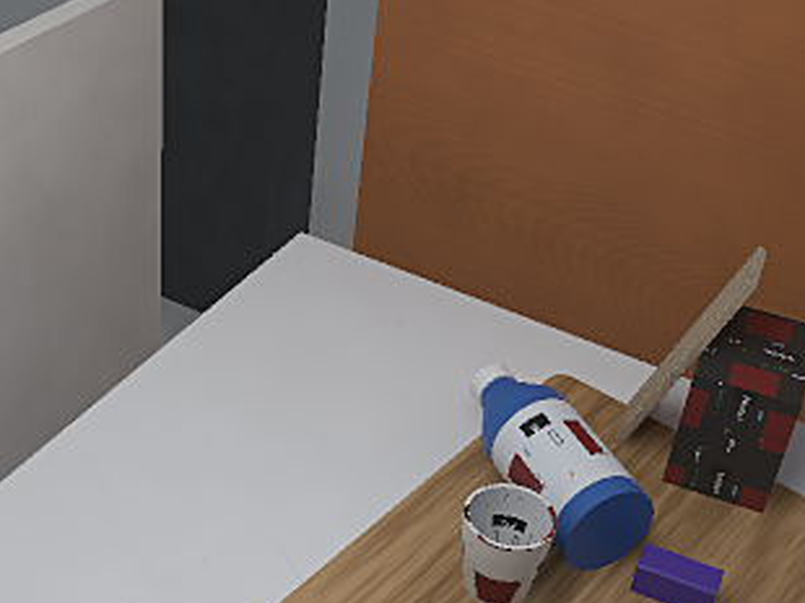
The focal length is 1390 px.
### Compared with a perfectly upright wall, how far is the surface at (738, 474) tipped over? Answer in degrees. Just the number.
0

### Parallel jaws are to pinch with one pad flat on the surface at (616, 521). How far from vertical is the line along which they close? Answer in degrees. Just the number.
90

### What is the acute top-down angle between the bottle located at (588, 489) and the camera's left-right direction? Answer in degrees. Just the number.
64

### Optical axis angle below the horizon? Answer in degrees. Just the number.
34

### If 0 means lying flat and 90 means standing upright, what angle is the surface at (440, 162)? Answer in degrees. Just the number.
90

